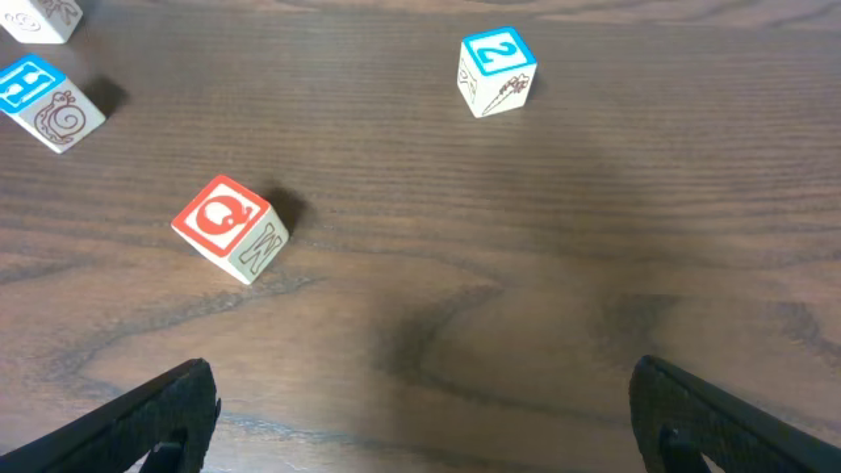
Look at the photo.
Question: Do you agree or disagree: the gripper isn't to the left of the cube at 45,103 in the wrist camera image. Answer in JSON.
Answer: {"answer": "agree"}

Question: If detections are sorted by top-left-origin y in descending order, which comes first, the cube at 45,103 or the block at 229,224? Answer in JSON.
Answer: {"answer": "the block"}

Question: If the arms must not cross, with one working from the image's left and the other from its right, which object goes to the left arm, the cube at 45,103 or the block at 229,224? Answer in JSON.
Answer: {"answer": "the cube"}

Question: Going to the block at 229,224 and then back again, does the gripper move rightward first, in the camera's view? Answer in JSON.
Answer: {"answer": "no"}

